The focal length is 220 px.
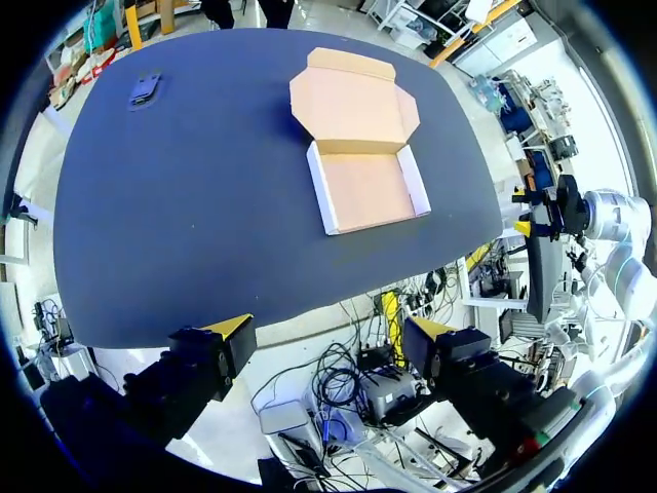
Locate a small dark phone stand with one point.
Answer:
[144,88]

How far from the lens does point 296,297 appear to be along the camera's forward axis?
305 mm

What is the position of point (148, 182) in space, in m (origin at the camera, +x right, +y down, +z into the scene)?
(-0.281, -0.091, 0.238)

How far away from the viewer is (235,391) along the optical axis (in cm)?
83.1

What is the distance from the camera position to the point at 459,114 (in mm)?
569

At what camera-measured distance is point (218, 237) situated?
275mm

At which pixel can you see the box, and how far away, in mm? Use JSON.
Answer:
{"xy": [369, 190], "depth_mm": 369}

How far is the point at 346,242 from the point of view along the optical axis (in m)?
0.343

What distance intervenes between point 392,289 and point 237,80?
1.215 m

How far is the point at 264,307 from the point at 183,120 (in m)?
0.340

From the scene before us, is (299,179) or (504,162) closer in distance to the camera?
(299,179)

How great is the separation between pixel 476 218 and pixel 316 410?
107.2 cm

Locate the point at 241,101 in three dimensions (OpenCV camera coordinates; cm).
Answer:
(-15.9, -25.1, 30.7)

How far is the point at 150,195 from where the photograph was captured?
0.784 feet

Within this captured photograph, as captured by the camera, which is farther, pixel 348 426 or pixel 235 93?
pixel 348 426

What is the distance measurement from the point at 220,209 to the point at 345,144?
221 mm

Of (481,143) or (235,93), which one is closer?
(235,93)

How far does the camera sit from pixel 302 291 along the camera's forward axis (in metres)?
0.310

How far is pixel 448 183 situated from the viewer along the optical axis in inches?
18.14
